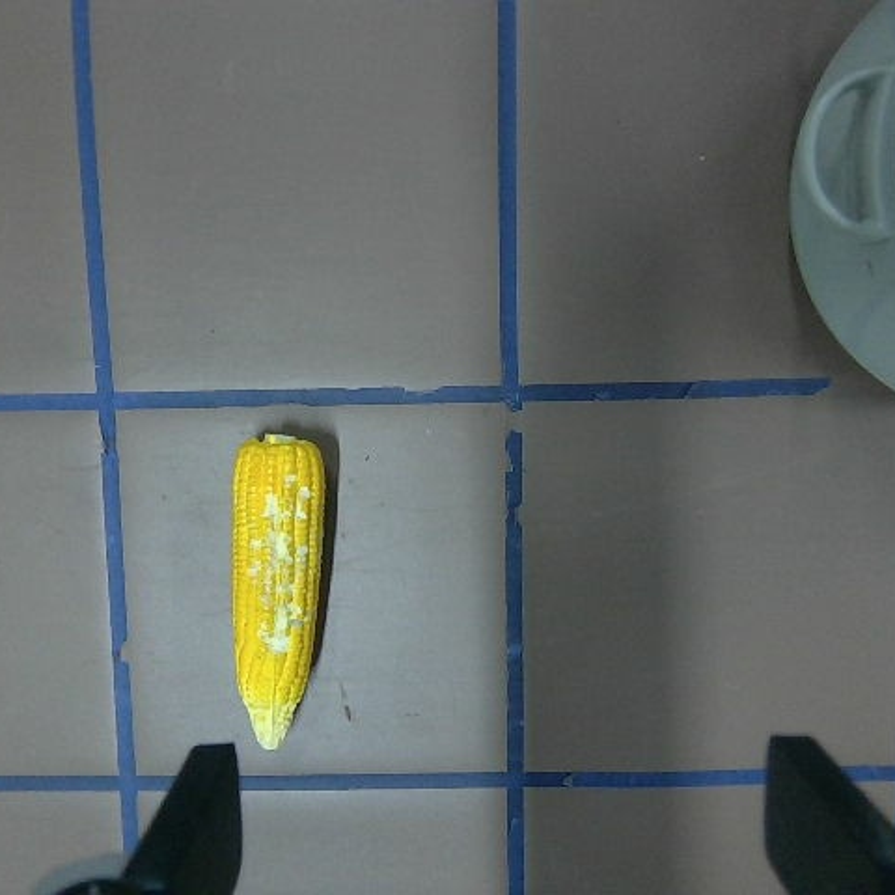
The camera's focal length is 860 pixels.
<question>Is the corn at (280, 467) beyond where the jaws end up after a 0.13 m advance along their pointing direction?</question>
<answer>yes</answer>
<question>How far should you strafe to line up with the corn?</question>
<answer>left by 0.094 m</answer>
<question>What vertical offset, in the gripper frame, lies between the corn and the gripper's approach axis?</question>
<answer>up by 0.015 m</answer>
